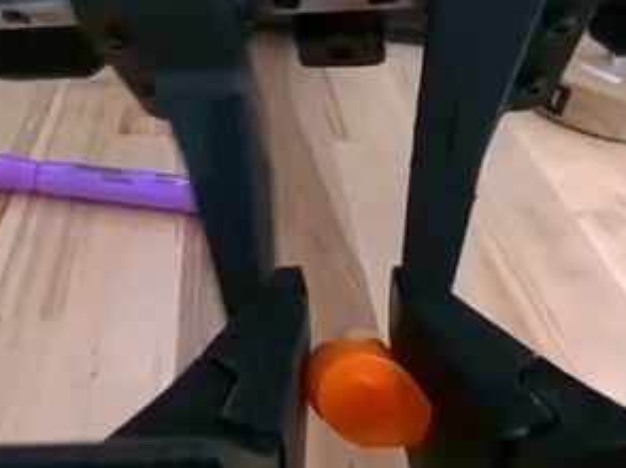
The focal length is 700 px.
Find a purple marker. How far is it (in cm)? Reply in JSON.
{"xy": [11, 175], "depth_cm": 34.7}
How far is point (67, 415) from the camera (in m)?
0.249
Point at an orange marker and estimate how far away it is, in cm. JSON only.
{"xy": [367, 398], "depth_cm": 7.8}
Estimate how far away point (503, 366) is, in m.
0.072
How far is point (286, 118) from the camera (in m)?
0.454
